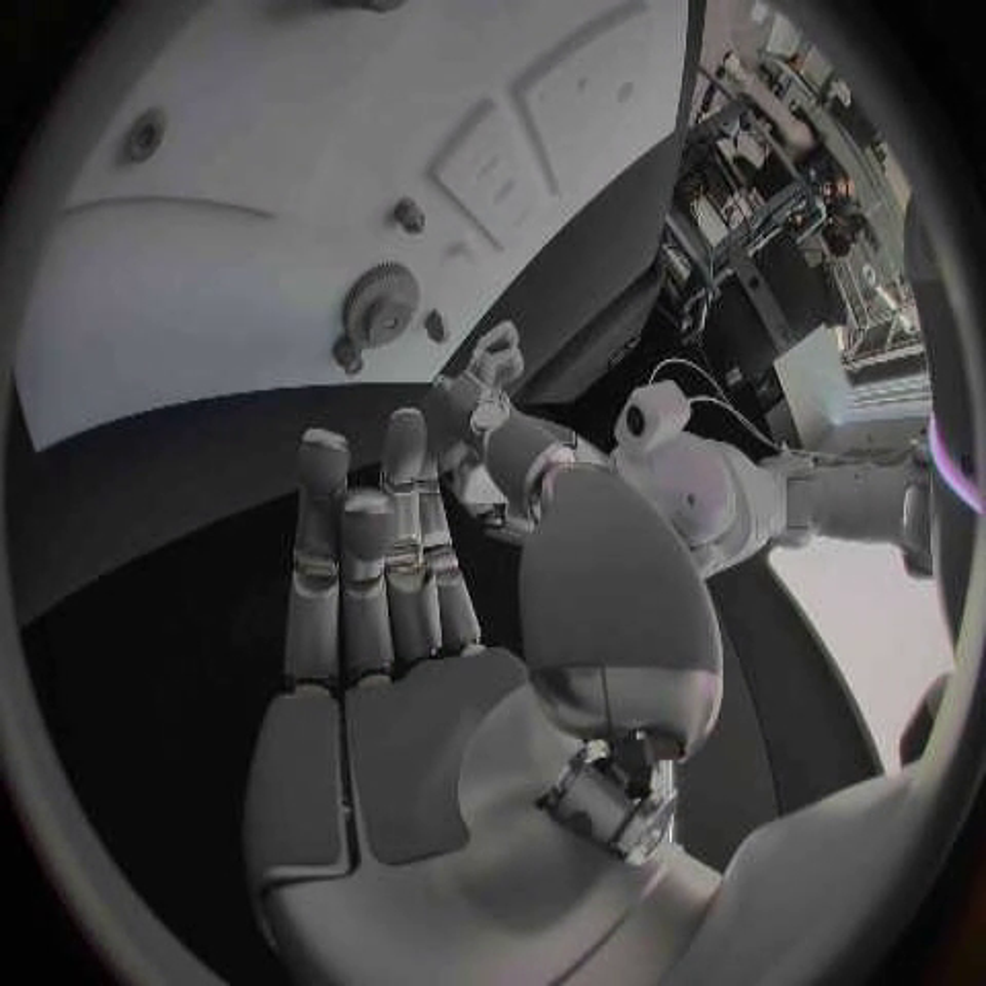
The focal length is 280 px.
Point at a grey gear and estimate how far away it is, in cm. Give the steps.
Location: (376, 309)
Endpoints: (350, 336), (412, 273)
Apparent size = √((412 − 350)² + (336 − 273)²) = 88 px
Actual size ≈ 5.7 cm
Distance = focal length × actual size ÷ apparent size = 280 × 5.7 ÷ 88 = 18.1 cm
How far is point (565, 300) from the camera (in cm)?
41.7
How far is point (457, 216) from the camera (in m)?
0.158
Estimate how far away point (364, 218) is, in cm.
11.9
